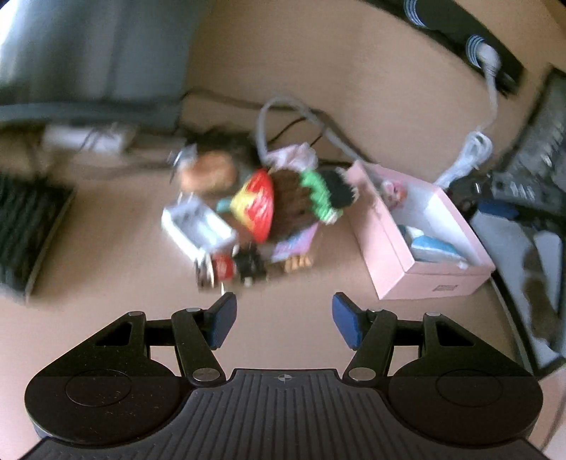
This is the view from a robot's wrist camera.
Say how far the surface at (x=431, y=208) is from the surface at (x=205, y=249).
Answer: ~40.2 cm
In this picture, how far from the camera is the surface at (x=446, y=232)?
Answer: ~40.6 cm
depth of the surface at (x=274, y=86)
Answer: ~33.8 cm
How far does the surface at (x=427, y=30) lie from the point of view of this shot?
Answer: ~25.7 cm
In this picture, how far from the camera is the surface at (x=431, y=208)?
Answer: ~44.0 cm
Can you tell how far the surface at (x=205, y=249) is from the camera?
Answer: ~24.5 cm
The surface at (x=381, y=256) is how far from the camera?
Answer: ~29.3 cm
